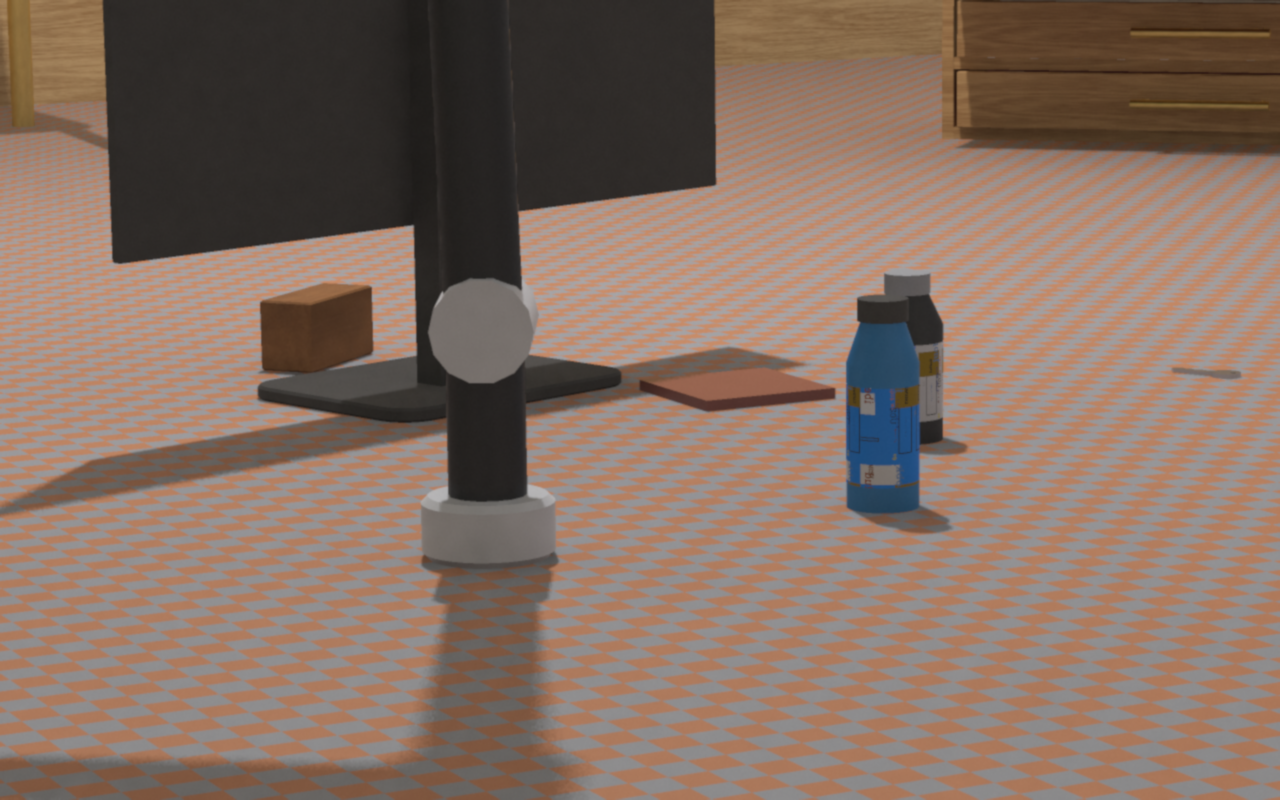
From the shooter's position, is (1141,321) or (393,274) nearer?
(1141,321)

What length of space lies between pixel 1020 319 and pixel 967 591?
95.5 centimetres

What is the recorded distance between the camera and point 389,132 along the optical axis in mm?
2491

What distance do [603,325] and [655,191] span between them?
0.193 metres

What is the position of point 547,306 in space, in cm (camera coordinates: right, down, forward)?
(-7.5, -7.6, 295.2)

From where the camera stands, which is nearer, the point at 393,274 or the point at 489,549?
the point at 489,549

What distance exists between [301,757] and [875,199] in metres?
2.103

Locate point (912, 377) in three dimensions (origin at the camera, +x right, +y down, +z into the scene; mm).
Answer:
(158, -13, 2113)

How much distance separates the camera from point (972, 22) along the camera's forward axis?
4.183m

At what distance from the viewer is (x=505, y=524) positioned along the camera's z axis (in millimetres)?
1980

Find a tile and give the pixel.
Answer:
[736,389]

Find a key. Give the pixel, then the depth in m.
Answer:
(1213,374), 2.570 m

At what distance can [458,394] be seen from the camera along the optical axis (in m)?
1.987

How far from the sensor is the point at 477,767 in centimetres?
159.2

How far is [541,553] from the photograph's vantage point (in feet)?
6.550

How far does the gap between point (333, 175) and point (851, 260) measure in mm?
841

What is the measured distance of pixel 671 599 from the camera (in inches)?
75.12

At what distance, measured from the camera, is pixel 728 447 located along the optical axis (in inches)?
91.78
